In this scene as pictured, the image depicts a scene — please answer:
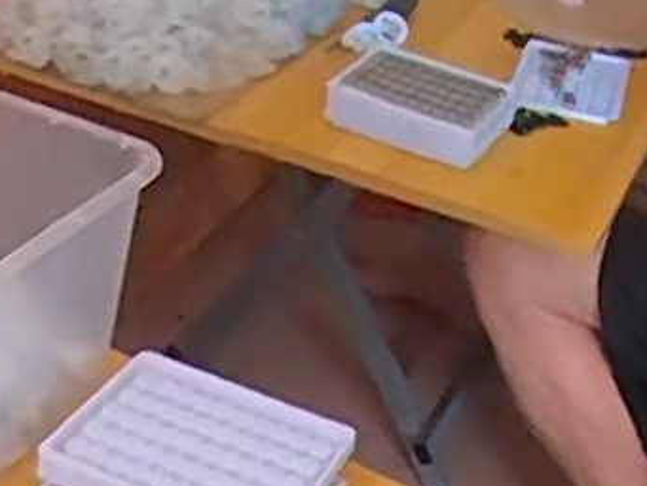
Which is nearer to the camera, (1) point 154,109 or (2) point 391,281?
(1) point 154,109

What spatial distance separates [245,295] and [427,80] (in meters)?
0.514

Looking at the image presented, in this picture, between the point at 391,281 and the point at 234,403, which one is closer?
the point at 234,403

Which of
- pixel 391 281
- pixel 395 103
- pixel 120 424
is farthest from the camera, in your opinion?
pixel 391 281

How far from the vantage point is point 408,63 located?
0.906 m

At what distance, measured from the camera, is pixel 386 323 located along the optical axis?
1.443 metres

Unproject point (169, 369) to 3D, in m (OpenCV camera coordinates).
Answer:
(-0.083, 0.069, 0.605)

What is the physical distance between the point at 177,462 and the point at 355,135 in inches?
14.51

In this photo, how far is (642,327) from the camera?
3.004 ft

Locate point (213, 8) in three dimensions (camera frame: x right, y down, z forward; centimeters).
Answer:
(-9.5, -20.2, 95.9)

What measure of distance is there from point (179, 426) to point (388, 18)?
536mm

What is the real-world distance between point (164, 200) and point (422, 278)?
328 millimetres

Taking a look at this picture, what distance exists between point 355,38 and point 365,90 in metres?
0.142

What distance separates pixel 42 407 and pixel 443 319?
0.843 metres

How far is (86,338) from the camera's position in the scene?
60.5 centimetres

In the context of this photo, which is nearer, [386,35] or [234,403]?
[234,403]

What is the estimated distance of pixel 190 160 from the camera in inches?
53.02

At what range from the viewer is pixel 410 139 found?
33.30 inches

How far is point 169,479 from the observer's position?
544 millimetres

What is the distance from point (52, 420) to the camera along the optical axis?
0.596 meters

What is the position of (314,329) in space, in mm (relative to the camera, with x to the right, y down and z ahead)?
(-11, 103, 1324)

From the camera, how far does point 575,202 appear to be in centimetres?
86.9

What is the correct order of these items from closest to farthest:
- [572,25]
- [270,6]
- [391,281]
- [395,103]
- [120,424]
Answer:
[120,424], [395,103], [270,6], [572,25], [391,281]
